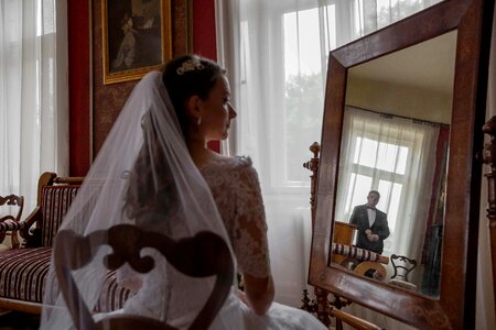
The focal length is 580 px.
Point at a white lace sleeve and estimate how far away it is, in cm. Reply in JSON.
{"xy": [250, 226], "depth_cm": 162.3}
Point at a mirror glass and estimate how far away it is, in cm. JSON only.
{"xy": [398, 161], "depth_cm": 208.5}
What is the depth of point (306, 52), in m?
3.09
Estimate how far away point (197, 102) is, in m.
1.70
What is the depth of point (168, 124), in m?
1.67
